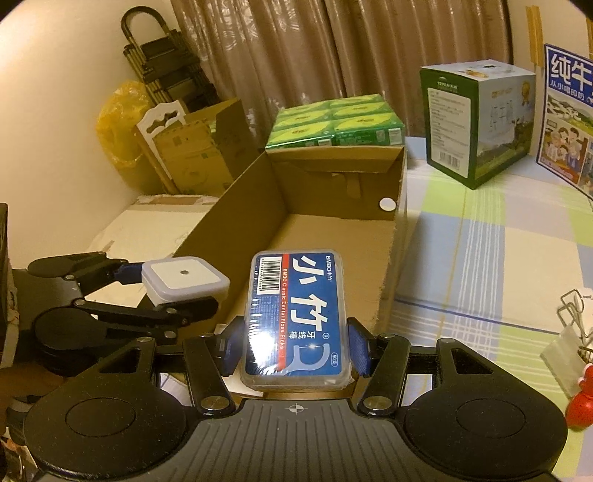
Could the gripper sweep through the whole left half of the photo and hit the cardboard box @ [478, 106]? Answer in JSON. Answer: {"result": "no"}
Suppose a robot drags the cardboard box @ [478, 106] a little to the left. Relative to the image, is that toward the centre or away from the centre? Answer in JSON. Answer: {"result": "toward the centre"}
